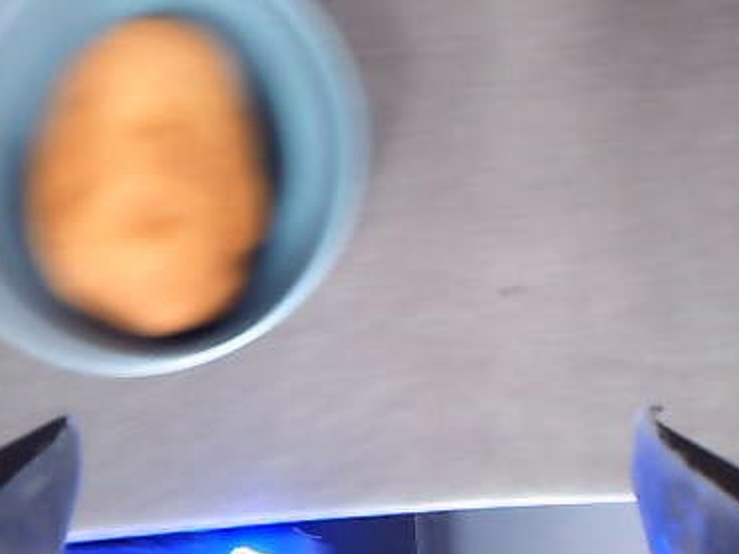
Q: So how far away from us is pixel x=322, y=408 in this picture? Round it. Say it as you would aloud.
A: Thirty-one centimetres
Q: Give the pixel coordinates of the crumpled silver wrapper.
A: Can't see any crumpled silver wrapper
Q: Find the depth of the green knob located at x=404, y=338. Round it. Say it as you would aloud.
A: Can't see any green knob
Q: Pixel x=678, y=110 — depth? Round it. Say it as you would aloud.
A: Thirty centimetres
